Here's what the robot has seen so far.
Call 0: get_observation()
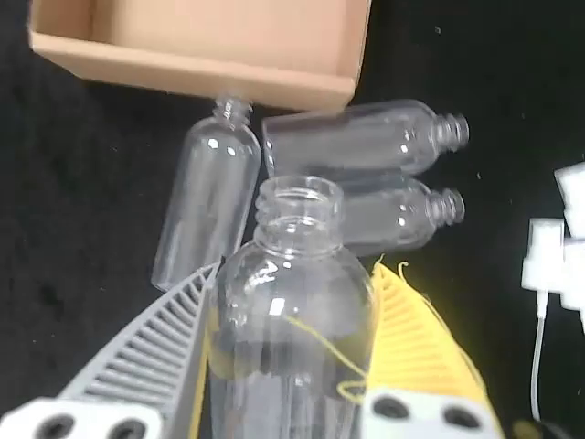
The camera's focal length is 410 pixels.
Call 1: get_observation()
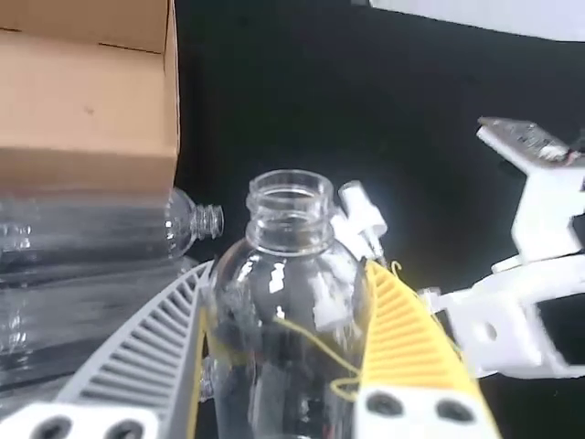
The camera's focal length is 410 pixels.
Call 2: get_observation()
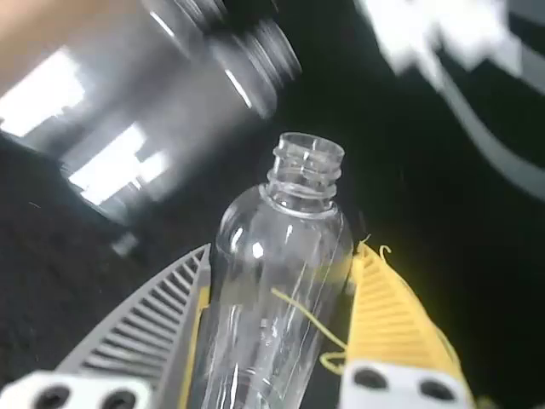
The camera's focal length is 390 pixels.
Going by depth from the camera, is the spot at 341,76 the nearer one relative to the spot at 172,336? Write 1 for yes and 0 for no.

0

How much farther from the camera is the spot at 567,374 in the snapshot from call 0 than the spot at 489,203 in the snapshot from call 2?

68 millimeters.

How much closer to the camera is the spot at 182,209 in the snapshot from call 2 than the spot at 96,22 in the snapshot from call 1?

106 millimeters.

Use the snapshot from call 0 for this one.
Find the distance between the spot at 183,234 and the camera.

~241 millimeters.

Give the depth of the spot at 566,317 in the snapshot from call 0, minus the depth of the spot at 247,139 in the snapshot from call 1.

-82 millimeters.

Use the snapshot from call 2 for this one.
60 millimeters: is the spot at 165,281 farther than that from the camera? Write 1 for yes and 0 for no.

1

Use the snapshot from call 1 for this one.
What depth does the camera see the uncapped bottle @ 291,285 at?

~103 millimeters.

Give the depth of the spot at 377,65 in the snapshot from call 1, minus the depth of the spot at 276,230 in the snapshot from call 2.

346 millimeters.

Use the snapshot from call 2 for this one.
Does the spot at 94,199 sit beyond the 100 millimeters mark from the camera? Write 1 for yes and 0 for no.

1

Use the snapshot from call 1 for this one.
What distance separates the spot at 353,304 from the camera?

~105 millimeters.

